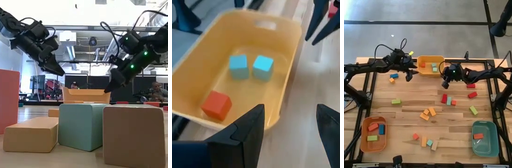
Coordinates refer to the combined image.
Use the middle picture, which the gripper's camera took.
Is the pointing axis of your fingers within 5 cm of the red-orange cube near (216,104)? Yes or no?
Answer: no
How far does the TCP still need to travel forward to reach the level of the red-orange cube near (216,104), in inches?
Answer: 4.0 in
